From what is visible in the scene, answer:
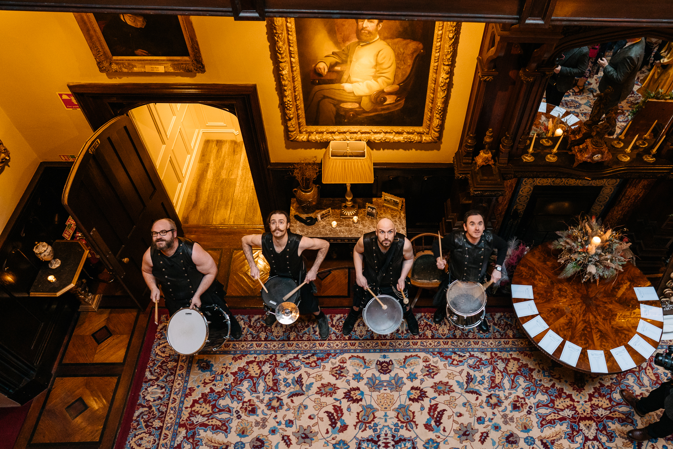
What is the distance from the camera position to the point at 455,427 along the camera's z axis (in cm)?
405

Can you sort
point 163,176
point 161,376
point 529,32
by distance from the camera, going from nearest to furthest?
point 529,32 → point 161,376 → point 163,176

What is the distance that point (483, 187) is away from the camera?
4.34m

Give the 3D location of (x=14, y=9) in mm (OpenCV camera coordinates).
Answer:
(-1859, -1238, 2445)

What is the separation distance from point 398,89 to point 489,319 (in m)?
2.73

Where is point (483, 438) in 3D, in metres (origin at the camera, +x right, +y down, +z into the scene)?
(1.38, 2.00, 3.98)

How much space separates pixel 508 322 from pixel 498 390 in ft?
2.67

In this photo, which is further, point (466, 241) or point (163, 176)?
point (163, 176)

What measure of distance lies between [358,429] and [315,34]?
371cm

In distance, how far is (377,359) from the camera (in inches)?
177

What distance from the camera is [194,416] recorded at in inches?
164

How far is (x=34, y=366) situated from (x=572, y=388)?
543 cm

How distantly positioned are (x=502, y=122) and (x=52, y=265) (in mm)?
4995

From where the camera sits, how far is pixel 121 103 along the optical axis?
4348 millimetres

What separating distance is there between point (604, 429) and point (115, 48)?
5.77 metres

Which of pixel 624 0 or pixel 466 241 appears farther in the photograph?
pixel 466 241

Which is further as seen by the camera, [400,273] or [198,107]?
[198,107]

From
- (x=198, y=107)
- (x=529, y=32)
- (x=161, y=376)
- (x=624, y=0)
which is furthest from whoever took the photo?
(x=198, y=107)

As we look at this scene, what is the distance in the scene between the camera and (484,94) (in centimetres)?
396

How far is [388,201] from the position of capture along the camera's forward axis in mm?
5117

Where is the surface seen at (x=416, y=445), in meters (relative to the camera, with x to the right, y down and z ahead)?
(0.74, 2.06, 3.96)

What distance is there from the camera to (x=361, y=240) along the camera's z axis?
13.2ft

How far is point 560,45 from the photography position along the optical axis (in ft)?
11.4
